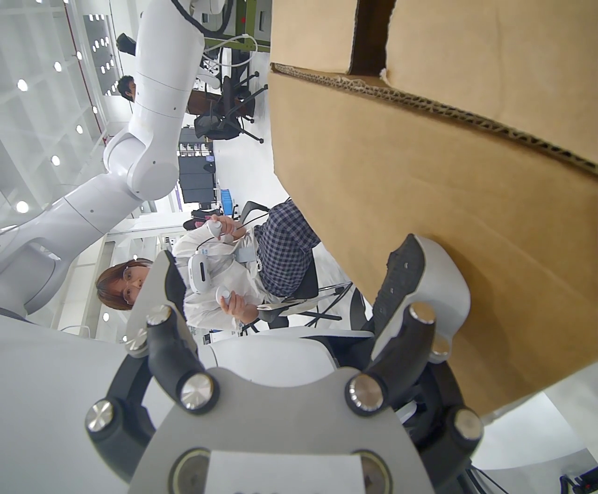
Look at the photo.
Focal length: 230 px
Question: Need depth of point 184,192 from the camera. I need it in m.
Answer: ~5.509 m

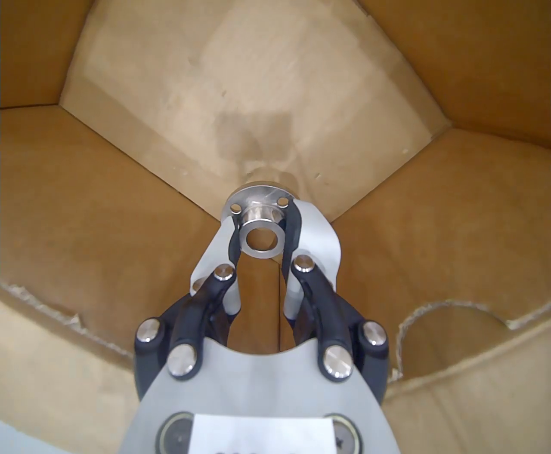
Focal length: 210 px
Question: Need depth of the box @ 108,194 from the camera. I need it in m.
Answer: ~0.159 m

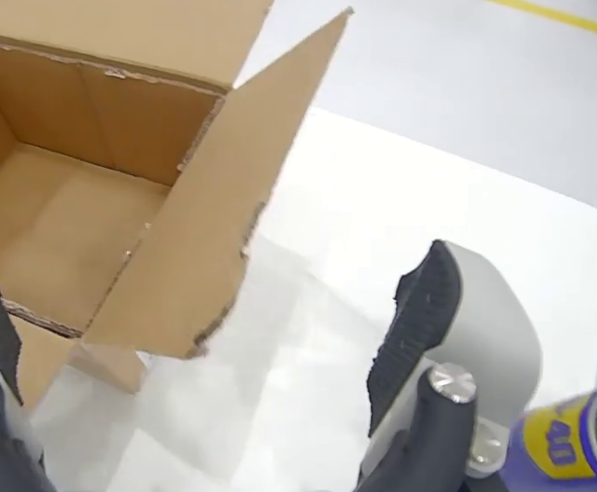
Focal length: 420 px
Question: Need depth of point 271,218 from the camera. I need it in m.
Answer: ~0.483 m

